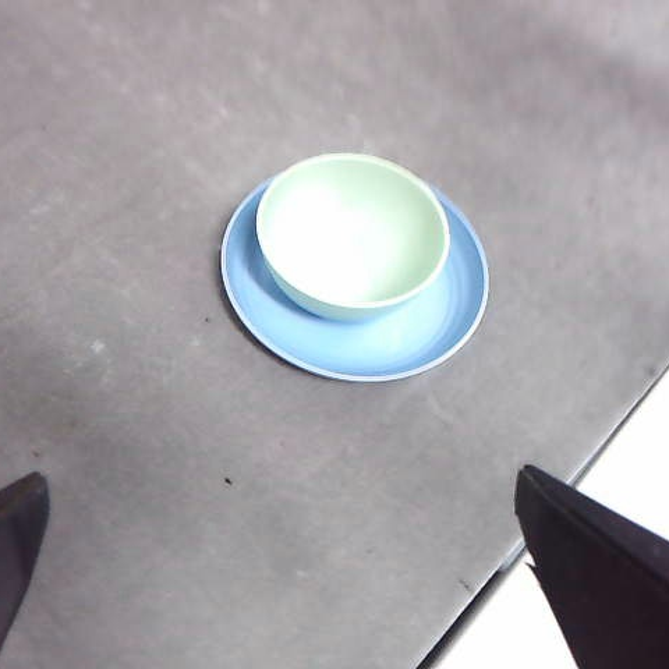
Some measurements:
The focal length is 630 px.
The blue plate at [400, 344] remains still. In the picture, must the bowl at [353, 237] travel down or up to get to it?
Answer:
Down
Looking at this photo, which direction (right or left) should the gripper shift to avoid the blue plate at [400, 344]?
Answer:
Left
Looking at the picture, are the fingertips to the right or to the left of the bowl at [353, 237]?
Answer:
Left
